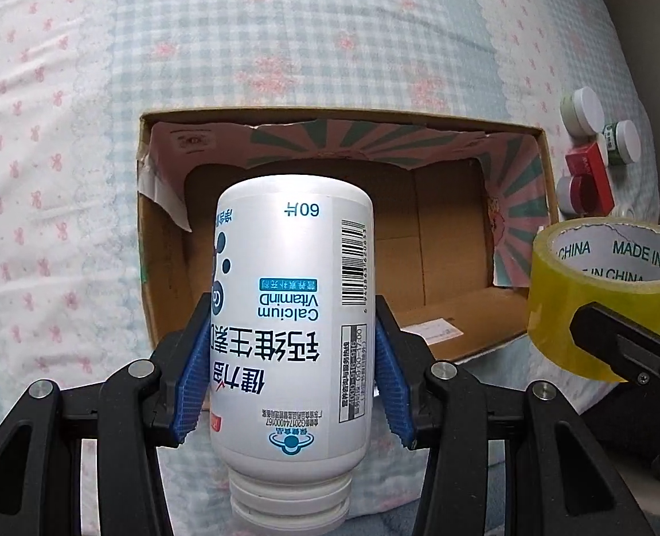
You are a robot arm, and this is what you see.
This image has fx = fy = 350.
1. Does the inverted vitamin bottle at <293, 321> lie farther from the camera than pixel <313, 55>?
No.
2. Work out how far pixel <253, 227> is from the camera's viewpoint. In inches, please. Roughly is fine. Don't use digits.
Three inches.
3. Please tell me the depth of pixel <252, 293> as seen from the camera. In inches, please. Roughly is fine. Don't use digits.
Three inches.
4. Say the depth of pixel <158, 348>. In inches, please. Roughly is fine. Don't use digits.
Three inches.
5. Distance between pixel <158, 348> and pixel <540, 391> please
In inches, please. Roughly is fine. Don't use digits.
Four inches.
